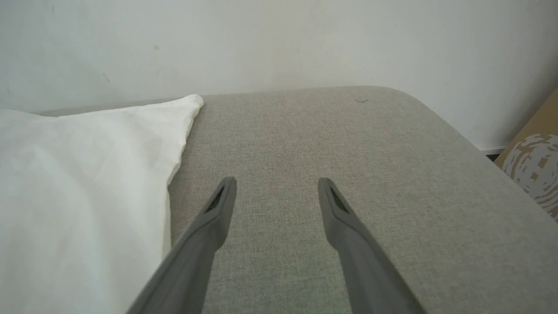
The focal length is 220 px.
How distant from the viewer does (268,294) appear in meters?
0.12

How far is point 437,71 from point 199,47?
20.21 inches

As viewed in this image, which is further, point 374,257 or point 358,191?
point 358,191

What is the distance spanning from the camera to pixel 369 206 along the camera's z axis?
0.544ft

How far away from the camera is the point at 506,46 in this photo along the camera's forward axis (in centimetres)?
43.5

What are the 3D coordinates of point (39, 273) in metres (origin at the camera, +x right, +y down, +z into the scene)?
(-0.144, 0.072, 0.122)

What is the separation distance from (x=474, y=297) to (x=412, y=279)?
37mm

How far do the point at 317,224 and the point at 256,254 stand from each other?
0.05 m

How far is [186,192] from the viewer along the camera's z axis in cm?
17.2

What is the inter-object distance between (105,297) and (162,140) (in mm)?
139

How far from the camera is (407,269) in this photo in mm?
132

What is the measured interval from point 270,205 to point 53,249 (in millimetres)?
146

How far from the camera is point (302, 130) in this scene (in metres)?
0.24

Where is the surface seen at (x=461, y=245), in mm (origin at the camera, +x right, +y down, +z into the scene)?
(129, 62, 145)

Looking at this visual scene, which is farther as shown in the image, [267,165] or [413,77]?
[413,77]

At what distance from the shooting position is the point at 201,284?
0.07m

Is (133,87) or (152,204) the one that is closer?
(152,204)

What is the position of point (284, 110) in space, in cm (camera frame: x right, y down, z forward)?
(1.0, -6.1, 28.3)

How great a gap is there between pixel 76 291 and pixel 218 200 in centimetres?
10.7

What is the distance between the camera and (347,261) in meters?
0.07

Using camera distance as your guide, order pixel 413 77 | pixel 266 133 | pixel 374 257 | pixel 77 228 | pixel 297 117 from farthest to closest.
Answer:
pixel 413 77 → pixel 297 117 → pixel 266 133 → pixel 77 228 → pixel 374 257

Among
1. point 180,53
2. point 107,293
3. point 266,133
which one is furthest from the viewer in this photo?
point 180,53

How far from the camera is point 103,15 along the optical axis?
359 millimetres
